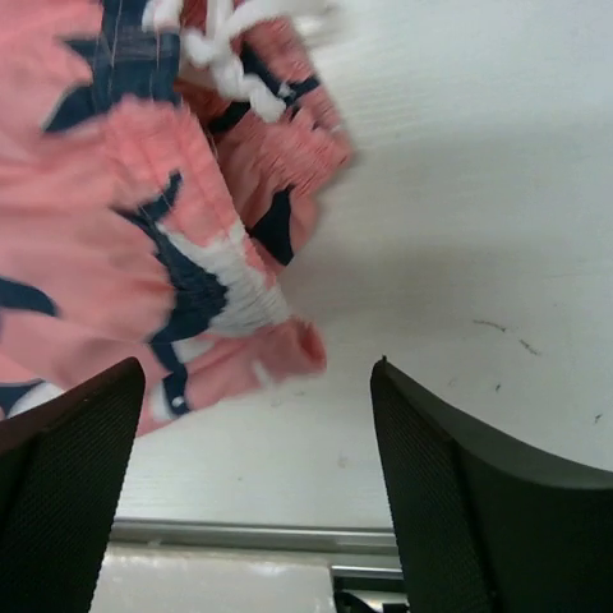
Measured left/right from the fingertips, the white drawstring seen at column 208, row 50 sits 1.6 cm left.
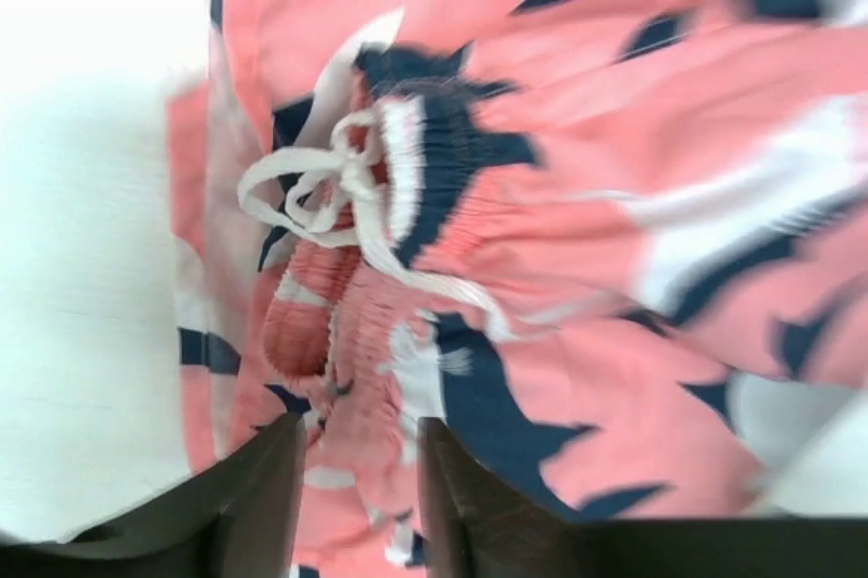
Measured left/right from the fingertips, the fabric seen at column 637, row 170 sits 7.3 cm right.
